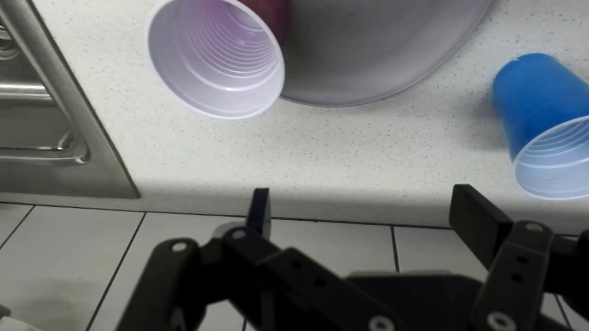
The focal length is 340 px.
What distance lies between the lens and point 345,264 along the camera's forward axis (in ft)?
1.596

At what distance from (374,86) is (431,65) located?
0.057 meters

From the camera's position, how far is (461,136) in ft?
1.298

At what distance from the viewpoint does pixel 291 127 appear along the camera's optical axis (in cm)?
40.9

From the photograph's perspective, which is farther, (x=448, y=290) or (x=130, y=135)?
(x=130, y=135)

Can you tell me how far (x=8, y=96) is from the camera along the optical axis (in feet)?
1.787

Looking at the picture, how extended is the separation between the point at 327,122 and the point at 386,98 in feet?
0.239

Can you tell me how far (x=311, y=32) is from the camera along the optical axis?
0.319m

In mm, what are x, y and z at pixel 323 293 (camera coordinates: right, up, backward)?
(6, -31, -79)

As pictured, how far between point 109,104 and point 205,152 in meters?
0.127

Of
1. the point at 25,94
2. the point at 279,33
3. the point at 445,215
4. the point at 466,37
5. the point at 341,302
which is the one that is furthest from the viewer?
the point at 25,94

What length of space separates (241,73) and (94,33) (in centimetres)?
18.5

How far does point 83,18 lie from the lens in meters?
0.334

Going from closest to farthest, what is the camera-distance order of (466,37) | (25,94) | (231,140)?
(466,37) → (231,140) → (25,94)

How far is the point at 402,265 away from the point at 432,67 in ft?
0.949

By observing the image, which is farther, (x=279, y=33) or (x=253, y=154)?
(x=253, y=154)

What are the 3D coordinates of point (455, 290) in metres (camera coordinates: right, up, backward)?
(0.041, -0.033, -0.087)

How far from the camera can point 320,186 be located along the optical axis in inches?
18.93

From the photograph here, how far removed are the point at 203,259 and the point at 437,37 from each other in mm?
292

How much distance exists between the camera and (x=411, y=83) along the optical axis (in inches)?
13.12

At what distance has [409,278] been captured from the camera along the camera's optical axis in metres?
0.092

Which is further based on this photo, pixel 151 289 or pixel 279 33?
pixel 279 33

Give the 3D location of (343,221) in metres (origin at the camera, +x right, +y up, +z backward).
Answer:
(0.074, -0.096, -0.537)
